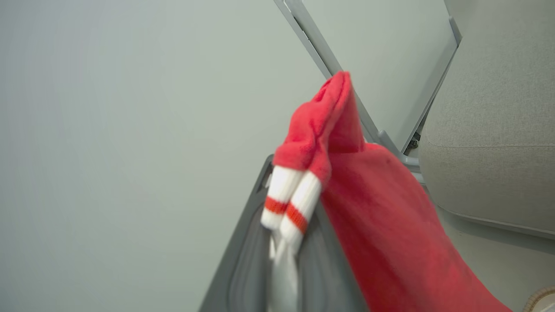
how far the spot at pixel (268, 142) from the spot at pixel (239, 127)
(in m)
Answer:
0.085 m
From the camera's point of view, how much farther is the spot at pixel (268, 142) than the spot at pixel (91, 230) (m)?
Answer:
0.203 m
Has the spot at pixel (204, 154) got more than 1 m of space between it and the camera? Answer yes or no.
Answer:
no
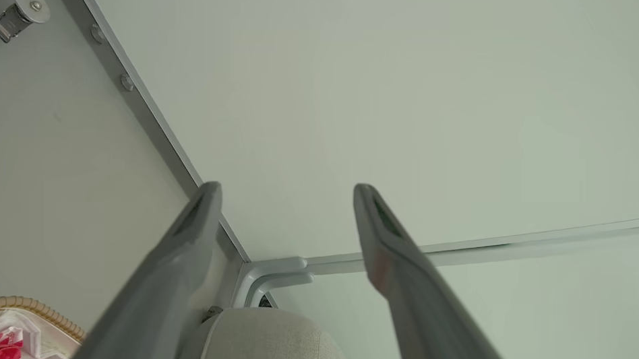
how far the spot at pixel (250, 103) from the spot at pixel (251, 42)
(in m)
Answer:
0.108 m
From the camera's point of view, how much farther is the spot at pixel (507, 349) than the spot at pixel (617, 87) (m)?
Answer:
0.441 m
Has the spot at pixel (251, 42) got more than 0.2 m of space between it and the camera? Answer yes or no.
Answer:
yes
